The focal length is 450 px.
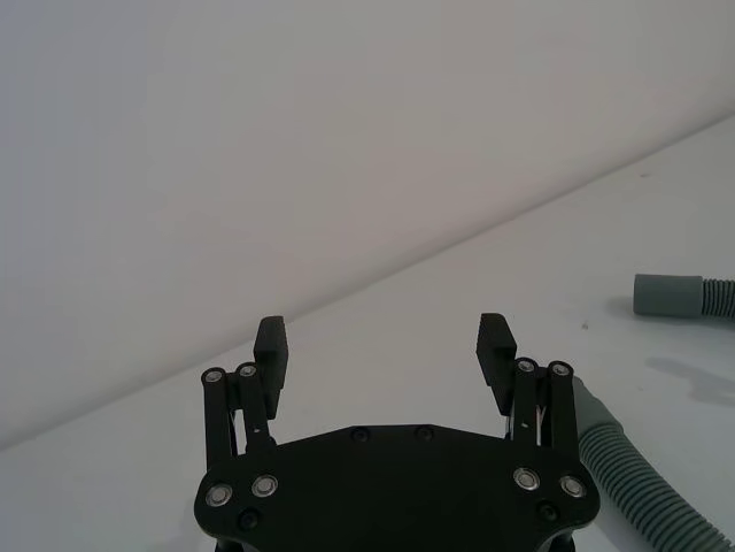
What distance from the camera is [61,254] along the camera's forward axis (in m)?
0.273

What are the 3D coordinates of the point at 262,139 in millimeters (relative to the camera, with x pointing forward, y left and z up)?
(308, 71, 94)

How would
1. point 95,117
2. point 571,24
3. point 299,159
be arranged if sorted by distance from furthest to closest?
point 571,24 → point 299,159 → point 95,117

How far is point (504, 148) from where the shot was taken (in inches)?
16.83

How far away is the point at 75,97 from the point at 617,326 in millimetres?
366

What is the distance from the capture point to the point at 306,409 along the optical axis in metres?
0.273

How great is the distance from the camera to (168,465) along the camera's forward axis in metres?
0.261

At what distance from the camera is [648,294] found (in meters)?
0.314

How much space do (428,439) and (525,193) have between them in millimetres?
412

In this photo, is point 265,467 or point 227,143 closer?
point 265,467

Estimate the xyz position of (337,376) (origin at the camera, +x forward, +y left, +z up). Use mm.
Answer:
(295, 19, -64)

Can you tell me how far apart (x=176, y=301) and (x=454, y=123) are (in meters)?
0.266

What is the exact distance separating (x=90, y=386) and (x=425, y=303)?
0.819 feet

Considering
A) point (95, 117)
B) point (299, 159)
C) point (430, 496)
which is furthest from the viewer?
point (299, 159)

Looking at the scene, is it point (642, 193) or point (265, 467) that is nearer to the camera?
point (265, 467)

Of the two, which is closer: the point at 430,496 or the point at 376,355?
the point at 430,496

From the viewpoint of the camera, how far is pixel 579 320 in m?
0.319

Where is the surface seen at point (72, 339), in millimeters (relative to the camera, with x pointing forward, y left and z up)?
(298, 195, -41)

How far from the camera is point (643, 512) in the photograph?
191 millimetres

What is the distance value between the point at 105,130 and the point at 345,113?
15.8 cm

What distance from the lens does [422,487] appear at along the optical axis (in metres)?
0.099

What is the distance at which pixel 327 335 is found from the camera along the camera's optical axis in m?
0.332

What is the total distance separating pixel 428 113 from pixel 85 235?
0.872 ft
